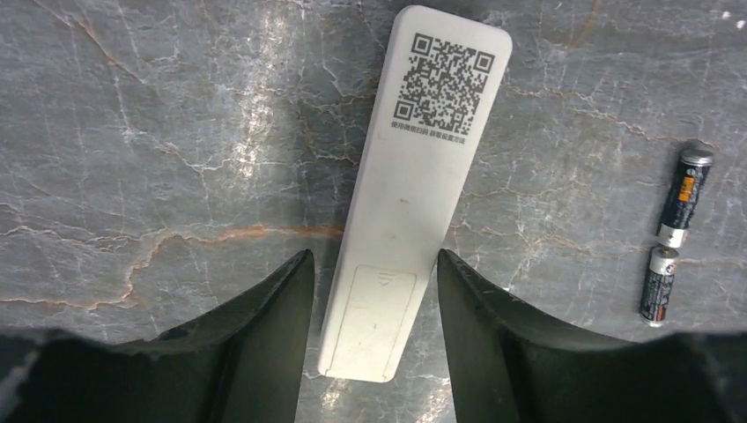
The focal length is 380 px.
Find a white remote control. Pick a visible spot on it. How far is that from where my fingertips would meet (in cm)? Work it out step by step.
Where the fingertips would meet: pixel (374, 260), depth ≈ 14.9 cm
White remote control: pixel (447, 52), depth ≈ 11.1 cm
Forward = object depth - fingertip depth = 11.1 - 14.9 = -3.8 cm
Right of the fingertips ≈ 2.2 cm
Down from the fingertips ≈ -6.6 cm
Total distance = √(forward² + right² + down²) = √((-3.8)² + 2.2² + (-6.6)²) = 7.9 cm
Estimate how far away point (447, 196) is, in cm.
13.2
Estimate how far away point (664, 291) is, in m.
0.175
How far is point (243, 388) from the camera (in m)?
0.066
